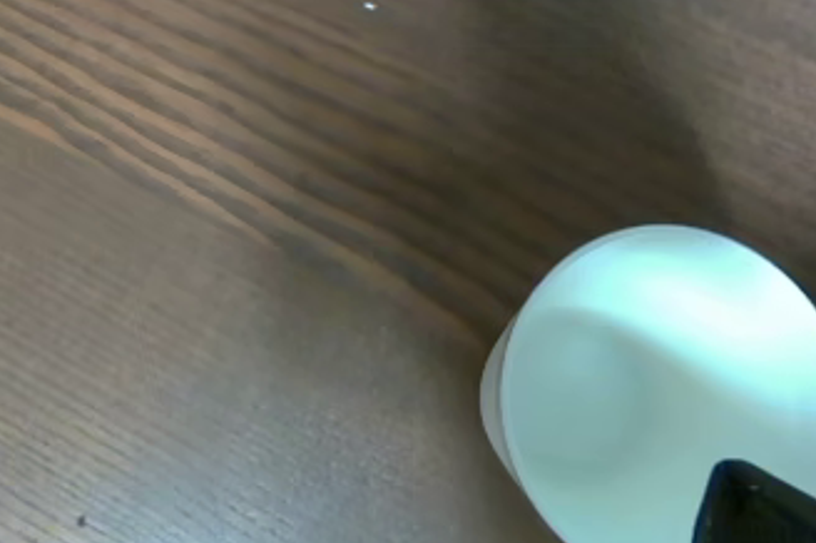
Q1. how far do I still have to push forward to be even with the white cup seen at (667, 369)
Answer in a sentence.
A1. The forward offset of the white cup seen at (667, 369) from the gripper's fingertips along the tool axis is 13.2 centimetres.

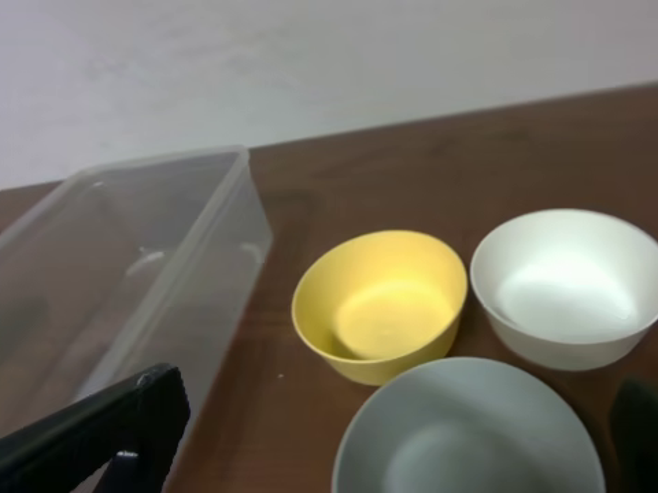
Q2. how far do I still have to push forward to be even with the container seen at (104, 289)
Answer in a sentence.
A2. The forward offset of the container seen at (104, 289) from the gripper's fingertips along the tool axis is 28.2 centimetres.

